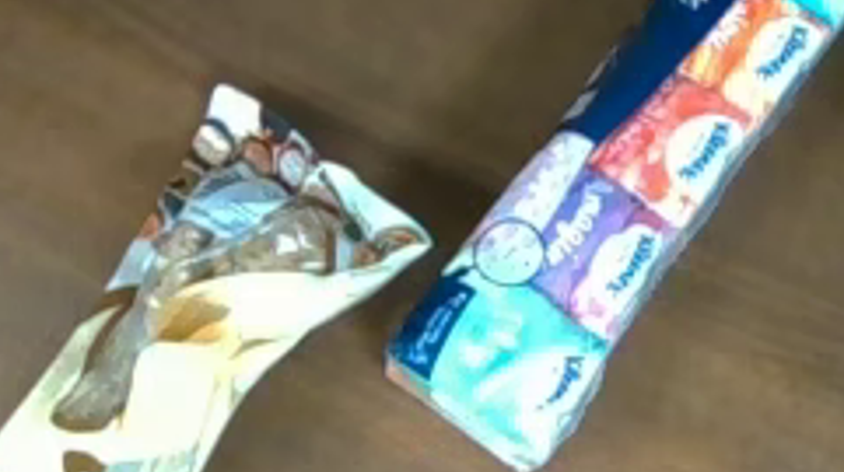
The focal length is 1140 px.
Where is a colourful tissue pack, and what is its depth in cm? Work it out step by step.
Location: (506, 340)
Endpoints: (568, 111), (713, 209)
Span in pixels = √((713 − 568)² + (209 − 111)²) = 175 px
True span ≈ 6.8 cm
Distance from the camera = focal length × true span ÷ span in pixels = 1140 × 6.8 ÷ 175 = 44.3 cm
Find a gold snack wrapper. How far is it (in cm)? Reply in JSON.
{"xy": [274, 242], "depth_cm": 43.1}
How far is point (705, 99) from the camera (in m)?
0.445
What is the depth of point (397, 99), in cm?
50.3
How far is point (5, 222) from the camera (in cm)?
48.4
